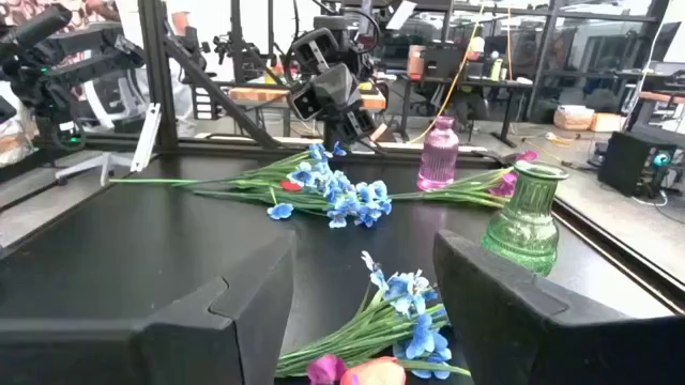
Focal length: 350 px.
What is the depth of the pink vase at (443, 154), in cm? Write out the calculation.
Actual size ≈ 5.4 cm
Edges: (423, 151), (456, 157)
Apparent size = √((456 − 423)² + (157 − 151)²) = 34 px
Distance from the camera = focal length × actual size ÷ apparent size = 350 × 5.4 ÷ 34 = 55.6 cm
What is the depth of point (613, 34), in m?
3.85
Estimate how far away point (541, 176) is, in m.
0.32
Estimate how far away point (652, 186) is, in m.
2.74
